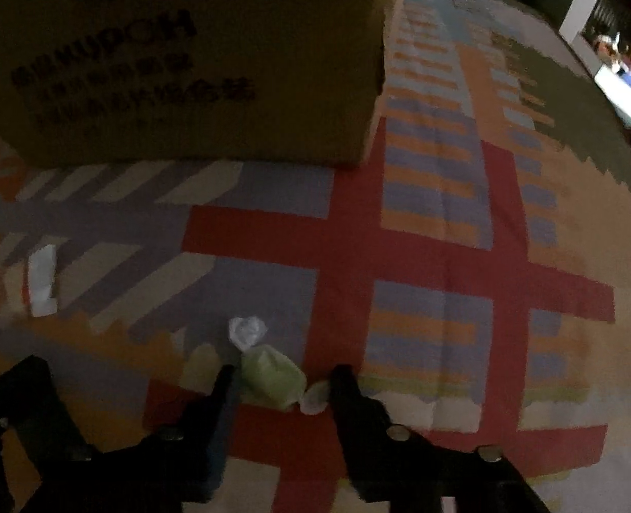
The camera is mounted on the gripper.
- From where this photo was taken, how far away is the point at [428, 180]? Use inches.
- Depth: 6.2in.
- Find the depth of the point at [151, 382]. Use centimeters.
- 12.2cm or so.
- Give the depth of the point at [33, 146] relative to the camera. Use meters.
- 0.134m, roughly.
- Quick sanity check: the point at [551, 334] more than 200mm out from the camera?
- No.
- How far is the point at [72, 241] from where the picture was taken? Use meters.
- The point at [72, 241] sits about 0.146m away.
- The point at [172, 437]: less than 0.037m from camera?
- No.
